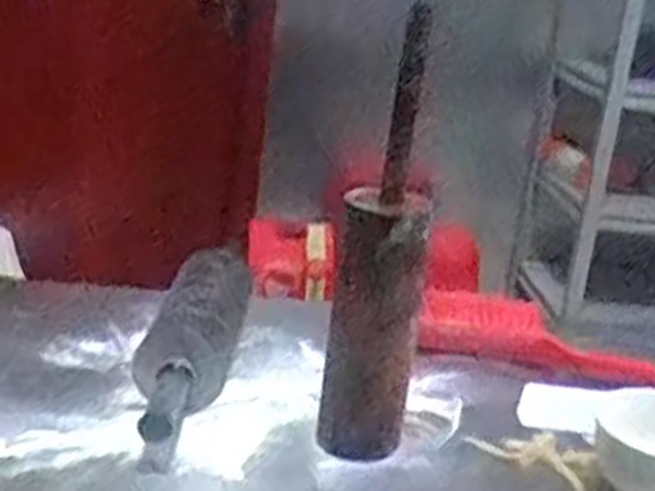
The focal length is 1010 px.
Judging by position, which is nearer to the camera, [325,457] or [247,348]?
[325,457]

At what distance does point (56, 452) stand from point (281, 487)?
7.77 inches

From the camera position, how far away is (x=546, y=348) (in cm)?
118.5

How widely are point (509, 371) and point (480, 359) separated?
0.123 ft

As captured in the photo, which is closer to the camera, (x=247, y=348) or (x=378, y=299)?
(x=378, y=299)

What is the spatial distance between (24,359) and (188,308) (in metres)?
0.21

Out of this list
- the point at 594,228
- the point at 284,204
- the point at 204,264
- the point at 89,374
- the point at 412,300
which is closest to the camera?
the point at 412,300

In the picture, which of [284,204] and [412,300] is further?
[284,204]

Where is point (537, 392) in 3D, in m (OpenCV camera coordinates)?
(0.222, 0.156, 1.054)

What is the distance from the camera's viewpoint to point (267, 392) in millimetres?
1017

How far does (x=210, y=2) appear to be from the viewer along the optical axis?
283.2 cm

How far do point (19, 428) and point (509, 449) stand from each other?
17.91 inches

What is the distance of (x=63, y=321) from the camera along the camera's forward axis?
1.17 meters

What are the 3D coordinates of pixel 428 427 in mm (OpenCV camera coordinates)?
(102, 184, 1014)

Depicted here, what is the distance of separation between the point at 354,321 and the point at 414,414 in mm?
173

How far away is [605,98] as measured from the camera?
265.2cm

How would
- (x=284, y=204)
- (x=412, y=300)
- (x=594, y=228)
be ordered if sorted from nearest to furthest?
(x=412, y=300), (x=594, y=228), (x=284, y=204)

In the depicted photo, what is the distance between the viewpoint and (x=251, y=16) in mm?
2833

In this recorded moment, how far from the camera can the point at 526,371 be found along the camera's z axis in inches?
46.65

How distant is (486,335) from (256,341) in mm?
276

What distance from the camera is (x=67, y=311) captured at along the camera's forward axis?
1194mm

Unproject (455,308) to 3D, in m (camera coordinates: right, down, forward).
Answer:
(0.154, 0.076, 1.207)

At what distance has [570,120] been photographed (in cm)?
281.4
